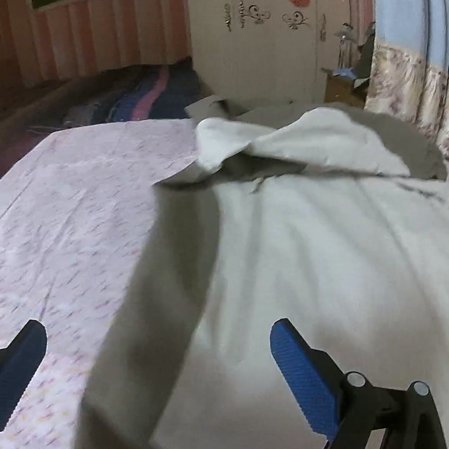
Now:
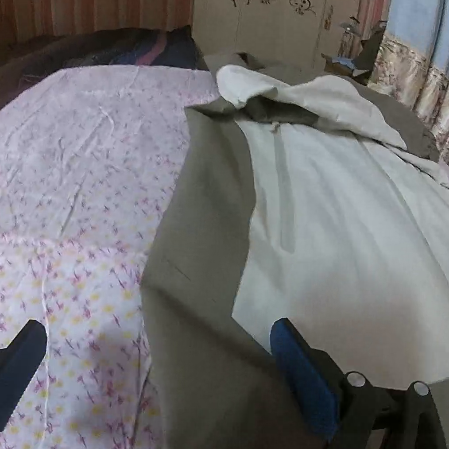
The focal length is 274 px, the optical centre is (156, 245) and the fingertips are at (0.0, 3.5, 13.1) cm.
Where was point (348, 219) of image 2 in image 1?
[323, 302]
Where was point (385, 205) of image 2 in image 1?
[379, 267]
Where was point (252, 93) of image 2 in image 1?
[226, 154]
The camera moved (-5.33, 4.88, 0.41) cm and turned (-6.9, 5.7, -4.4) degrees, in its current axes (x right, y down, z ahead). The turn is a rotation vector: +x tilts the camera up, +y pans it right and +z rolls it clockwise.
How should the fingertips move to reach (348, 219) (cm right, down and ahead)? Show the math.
Match in image 1: (323, 302)
Lens distortion: too large to triangulate
Estimated depth: about 18.0 cm
Right of the camera: about 15.5 cm
Down from the camera: about -2.1 cm
Offset = (right, down, depth) - fingertips = (15.5, -2.1, 18.0) - (0.0, 3.5, 13.1) = (15.5, -5.6, 4.9) cm
Between the fingers? no
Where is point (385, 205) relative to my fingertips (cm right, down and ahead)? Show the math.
Match in image 1: (379, 267)
Lens distortion: too large to triangulate
Estimated depth: about 19.4 cm
Right of the camera: about 22.3 cm
Down from the camera: about -4.0 cm
Offset = (right, down, depth) - fingertips = (22.3, -4.0, 19.4) - (0.0, 3.5, 13.1) = (22.3, -7.5, 6.3) cm
Between the fingers? no
